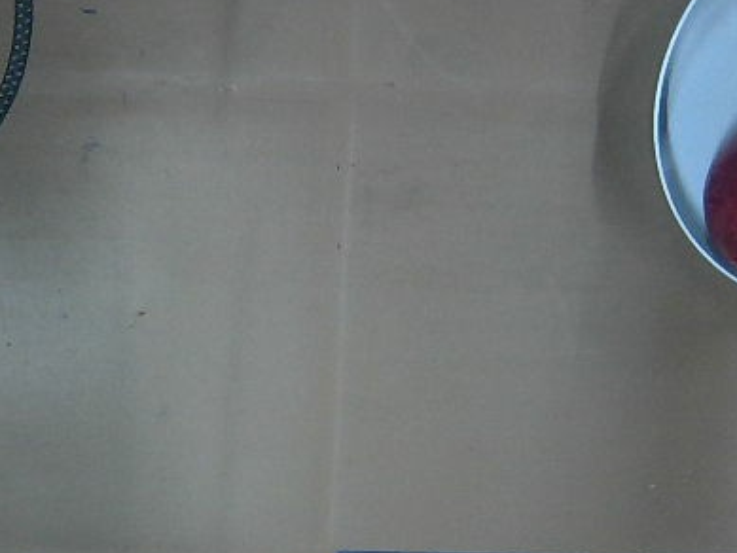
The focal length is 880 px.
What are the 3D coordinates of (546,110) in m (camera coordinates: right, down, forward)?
(0.082, -0.077, 0.413)

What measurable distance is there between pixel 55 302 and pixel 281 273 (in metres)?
0.109

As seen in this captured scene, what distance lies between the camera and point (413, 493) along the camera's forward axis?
0.450 metres

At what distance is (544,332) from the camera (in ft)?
1.433

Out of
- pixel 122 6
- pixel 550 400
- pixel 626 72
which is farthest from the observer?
pixel 550 400

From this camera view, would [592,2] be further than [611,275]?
No

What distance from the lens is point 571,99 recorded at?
41.3cm

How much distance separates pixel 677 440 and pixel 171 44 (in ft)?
1.034

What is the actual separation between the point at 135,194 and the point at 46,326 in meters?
0.079

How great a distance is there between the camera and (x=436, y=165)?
16.29 inches

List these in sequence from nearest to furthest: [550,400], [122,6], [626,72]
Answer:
[122,6] < [626,72] < [550,400]

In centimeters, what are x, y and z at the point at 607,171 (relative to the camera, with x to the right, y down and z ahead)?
(11.2, -5.0, 42.2)

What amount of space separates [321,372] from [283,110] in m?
0.128

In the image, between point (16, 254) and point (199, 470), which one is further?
point (199, 470)

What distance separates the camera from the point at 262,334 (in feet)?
1.391

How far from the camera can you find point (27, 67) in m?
0.386

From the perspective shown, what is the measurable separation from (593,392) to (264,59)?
229 millimetres

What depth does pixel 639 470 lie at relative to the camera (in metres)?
0.458

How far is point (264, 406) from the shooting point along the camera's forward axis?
0.432 meters

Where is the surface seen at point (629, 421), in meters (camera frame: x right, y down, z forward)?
(0.130, 0.073, 0.451)

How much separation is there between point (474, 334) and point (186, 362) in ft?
0.464

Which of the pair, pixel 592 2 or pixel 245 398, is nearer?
pixel 592 2

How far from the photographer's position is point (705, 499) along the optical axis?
1.526 feet
